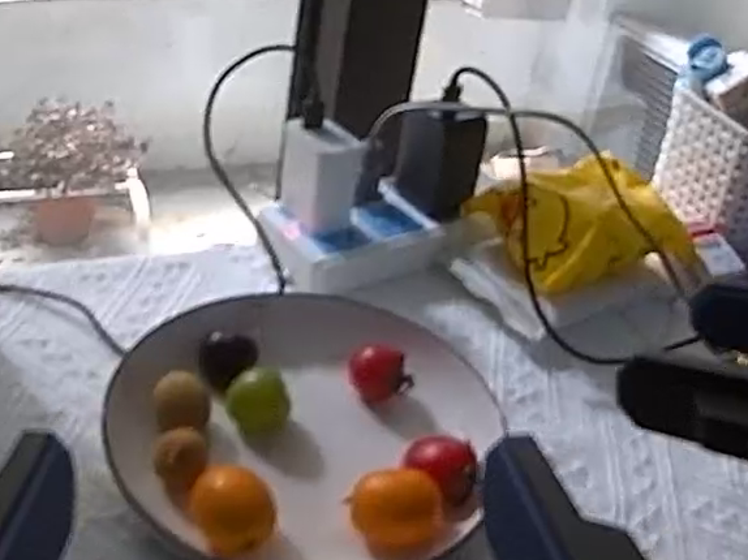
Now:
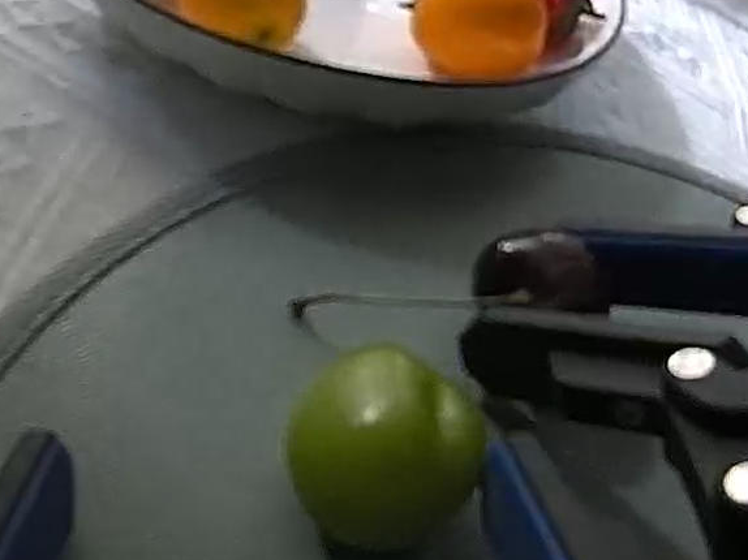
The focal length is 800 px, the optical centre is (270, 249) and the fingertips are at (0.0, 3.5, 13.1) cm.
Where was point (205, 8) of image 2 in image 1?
[208, 530]
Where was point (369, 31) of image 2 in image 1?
[325, 515]
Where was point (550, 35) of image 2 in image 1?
[452, 503]
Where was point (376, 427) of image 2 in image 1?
out of view
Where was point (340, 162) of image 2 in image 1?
out of view
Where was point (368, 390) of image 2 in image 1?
out of view
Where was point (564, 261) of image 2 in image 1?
out of view
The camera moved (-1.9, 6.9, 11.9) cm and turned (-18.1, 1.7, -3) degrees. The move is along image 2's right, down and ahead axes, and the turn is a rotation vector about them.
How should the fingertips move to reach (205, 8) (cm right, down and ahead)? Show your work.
Same point in image 1: (208, 530)
Lens distortion: too large to triangulate
Depth by eye ≈ 19.0 cm
Right of the camera ≈ -1.6 cm
Down from the camera ≈ -5.9 cm
From the fingertips = (right, down, depth) − fingertips = (-1.6, -5.9, 19.0) − (0.0, 3.5, 13.1) = (-1.6, -9.4, 5.9) cm
Between the fingers? no
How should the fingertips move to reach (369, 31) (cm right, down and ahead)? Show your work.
Same point in image 1: (325, 515)
Lens distortion: too large to triangulate
Depth by eye ≈ 22.6 cm
Right of the camera ≈ 2.9 cm
Down from the camera ≈ -6.4 cm
From the fingertips = (right, down, depth) − fingertips = (2.9, -6.4, 22.6) − (0.0, 3.5, 13.1) = (2.9, -9.9, 9.5) cm
Between the fingers? no
